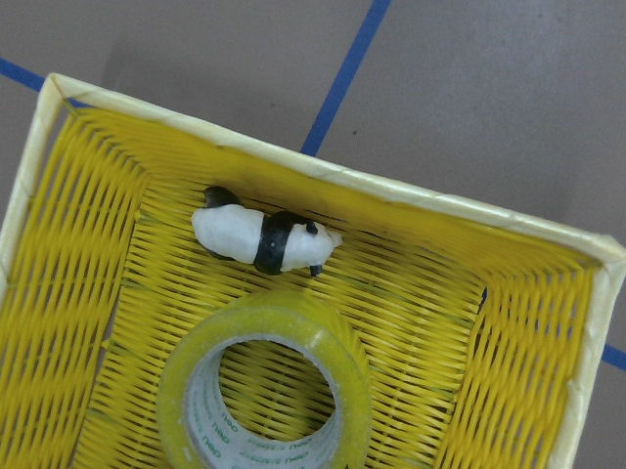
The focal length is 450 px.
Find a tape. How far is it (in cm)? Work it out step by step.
Location: (201, 434)
Edges: (160, 380), (368, 380)
Size in pixels = 368 − 160 = 208 px
Real size ≈ 10.8 cm
Depth = focal length × real size / size in pixels = 450 × 10.8 / 208 = 23.4 cm
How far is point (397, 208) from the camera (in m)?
0.218
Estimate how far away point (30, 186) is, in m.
0.230
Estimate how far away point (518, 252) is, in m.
0.220
